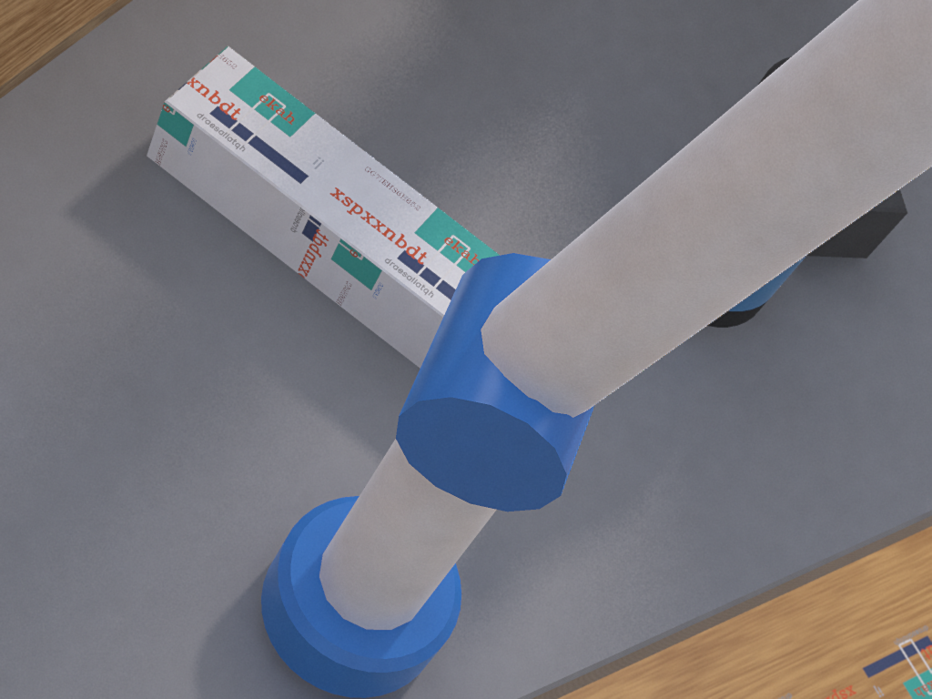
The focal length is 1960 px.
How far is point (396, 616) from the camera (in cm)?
73.5
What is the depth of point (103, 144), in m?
0.86
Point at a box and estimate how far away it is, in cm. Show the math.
Position in the image: (316, 200)
Edges: (276, 256), (359, 147)
Size in pixels = √((359 - 276)² + (256 - 147)²) = 137 px
Actual size ≈ 6.0 cm
Distance = focal length × actual size / size in pixels = 1960 × 6.0 / 137 = 85.8 cm
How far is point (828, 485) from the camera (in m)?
0.89
